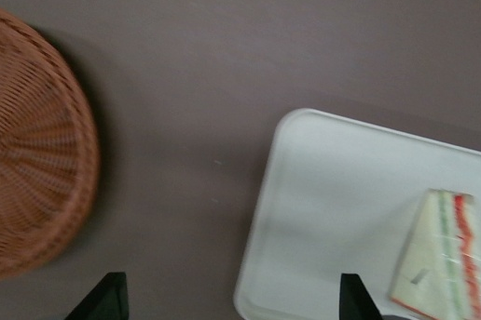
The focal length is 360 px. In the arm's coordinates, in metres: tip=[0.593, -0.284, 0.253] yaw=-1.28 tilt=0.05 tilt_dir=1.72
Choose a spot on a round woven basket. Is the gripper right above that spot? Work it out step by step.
Round woven basket: pixel (30, 140)
Going straight down, the gripper lands at: (263, 173)
Offset right in the picture ≈ -0.261 m
Offset up in the picture ≈ 0.039 m
Picture right, in the arm's axes = (cos(yaw), sin(yaw)) = (cos(-1.28), sin(-1.28)) = (0.287, -0.958)
Picture up, in the arm's axes = (-sin(yaw), cos(yaw)) = (0.958, 0.287)
Move = offset right × picture right + offset up × picture up = -0.261 × (0.287, -0.958) + 0.039 × (0.958, 0.287) = (-0.038, 0.261) m
New position = tip + move = (0.593, -0.284) + (-0.038, 0.261) = (0.555, -0.023) m
Length of the move = √((-0.038)² + 0.261²) = 0.264 m
Lined up (within 0.02 m)? 0.264 ≥ 0.02, so no
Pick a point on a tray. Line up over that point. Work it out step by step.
Tray: pixel (347, 180)
Going straight down, the gripper lands at: (263, 173)
Offset right in the picture ≈ 0.095 m
Offset up in the picture ≈ -0.008 m
Picture right, in the arm's axes = (cos(yaw), sin(yaw)) = (cos(-1.28), sin(-1.28)) = (0.287, -0.958)
Picture up, in the arm's axes = (-sin(yaw), cos(yaw)) = (0.958, 0.287)
Move = offset right × picture right + offset up × picture up = 0.095 × (0.287, -0.958) + (-0.008) × (0.958, 0.287) = (0.020, -0.093) m
New position = tip + move = (0.593, -0.284) + (0.020, -0.093) = (0.613, -0.377) m
Length of the move = √(0.020² + (-0.093)²) = 0.095 m
Already lined up (within 0.02 m)? 0.095 ≥ 0.02, so no
